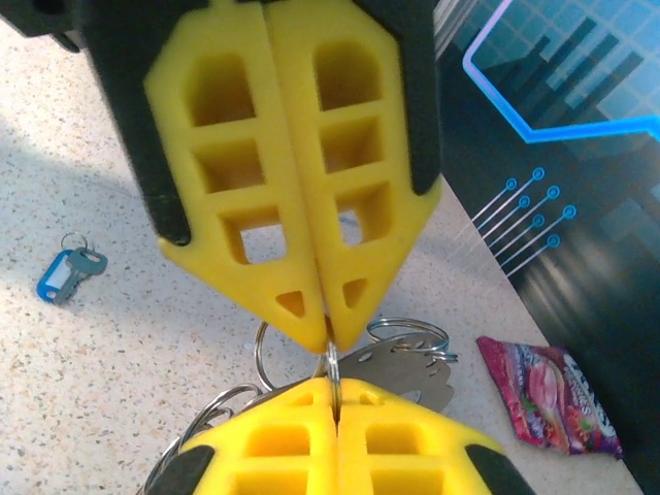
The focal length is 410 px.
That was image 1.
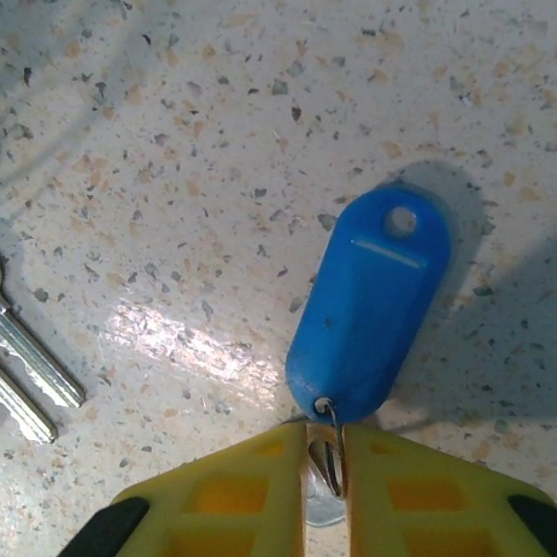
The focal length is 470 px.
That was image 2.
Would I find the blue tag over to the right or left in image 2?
Right.
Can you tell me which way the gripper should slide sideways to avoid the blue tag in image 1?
Right.
